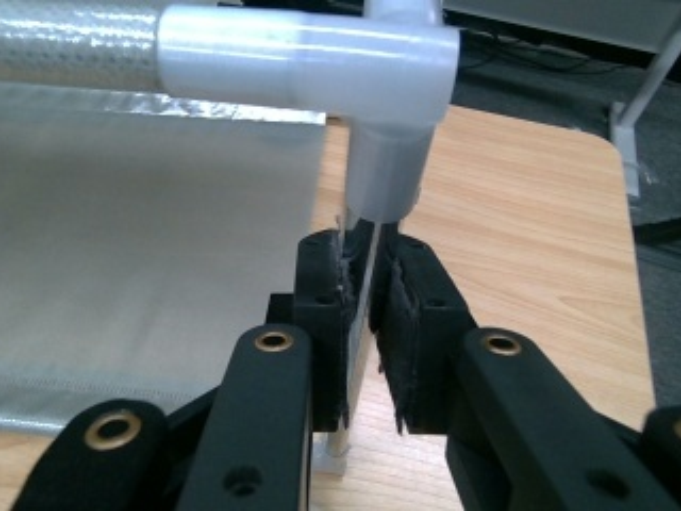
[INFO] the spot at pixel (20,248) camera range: 27.0 centimeters
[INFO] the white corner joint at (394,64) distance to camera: 6.3 centimeters
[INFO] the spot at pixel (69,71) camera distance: 6.7 centimeters
